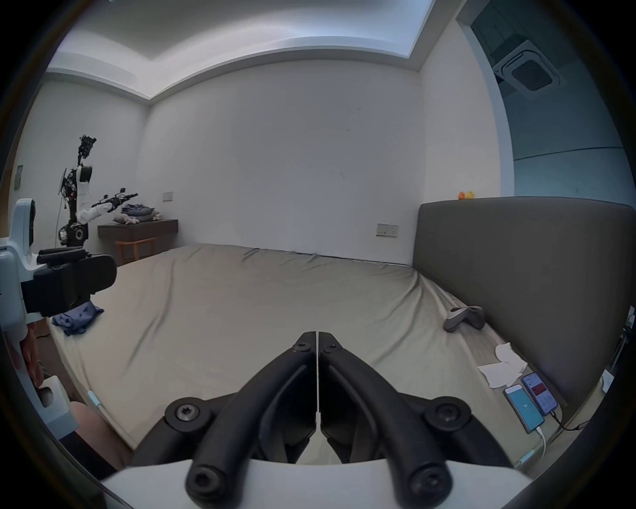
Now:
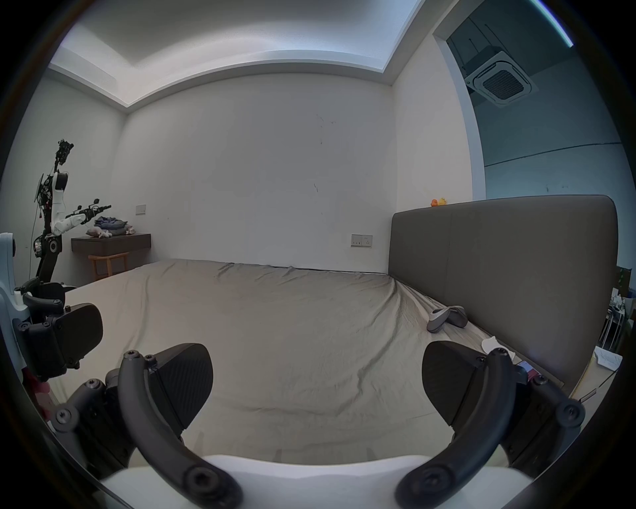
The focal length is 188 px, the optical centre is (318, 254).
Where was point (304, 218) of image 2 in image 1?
[330, 205]
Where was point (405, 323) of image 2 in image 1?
[422, 319]
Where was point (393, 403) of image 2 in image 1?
hidden
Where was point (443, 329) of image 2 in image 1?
[459, 329]
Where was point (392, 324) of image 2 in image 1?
[408, 319]
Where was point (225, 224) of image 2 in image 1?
[251, 210]
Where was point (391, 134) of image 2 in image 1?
[419, 122]
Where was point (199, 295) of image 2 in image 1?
[223, 279]
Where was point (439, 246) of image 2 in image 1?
[464, 242]
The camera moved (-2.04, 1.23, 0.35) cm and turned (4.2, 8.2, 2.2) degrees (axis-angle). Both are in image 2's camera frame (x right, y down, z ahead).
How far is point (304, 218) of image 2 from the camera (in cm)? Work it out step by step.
In image 1: (330, 205)
Lens distortion: small
Without the rotation = (330, 205) rotated by (-4.2, -8.2, -2.2) degrees = (301, 220)
Parallax in x = 301 - 304 = -3 px, too small to triangulate
Depth by eye ≈ 143.2 cm
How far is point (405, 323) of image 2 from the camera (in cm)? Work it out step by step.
In image 1: (422, 319)
Lens distortion: too large to triangulate
Depth by eye ≈ 62.9 cm
